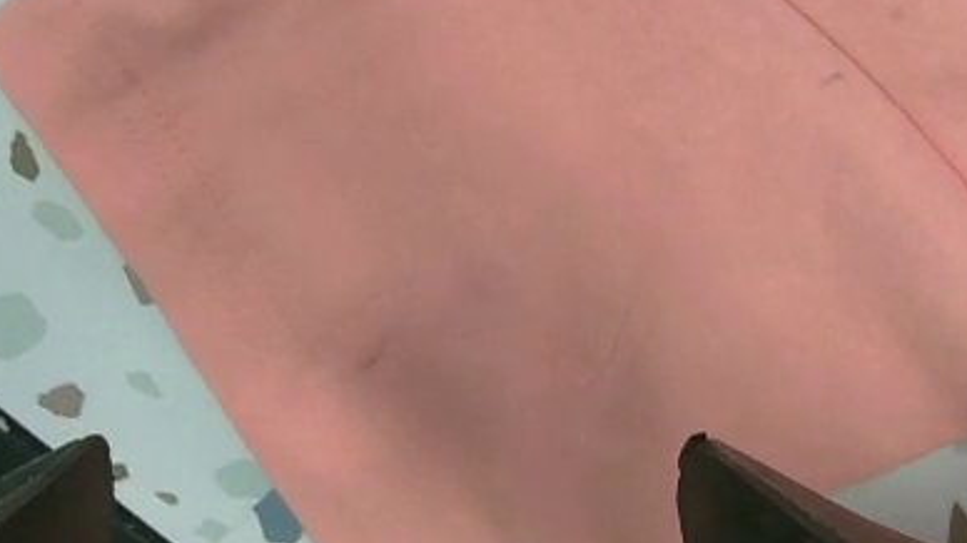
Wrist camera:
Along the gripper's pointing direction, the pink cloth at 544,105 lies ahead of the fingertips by 8.4cm.
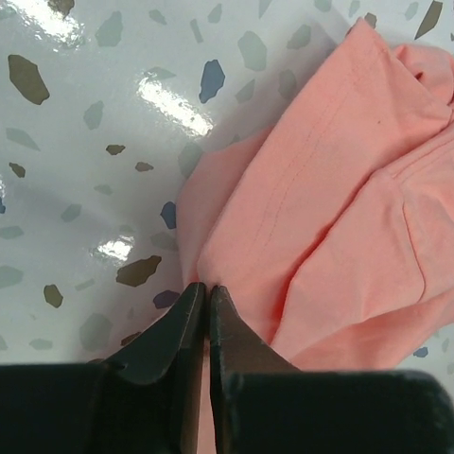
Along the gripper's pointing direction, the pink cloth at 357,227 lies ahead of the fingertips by 7.7cm.
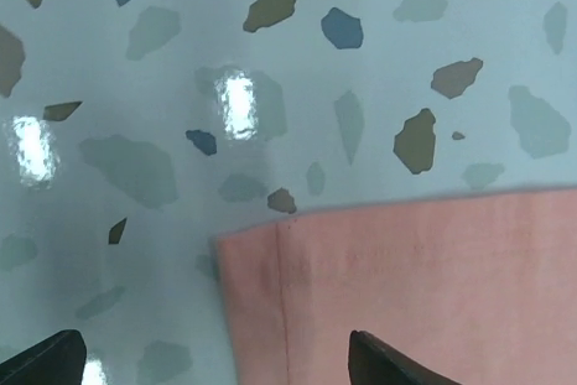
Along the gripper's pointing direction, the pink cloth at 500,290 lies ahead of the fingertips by 4.0cm.
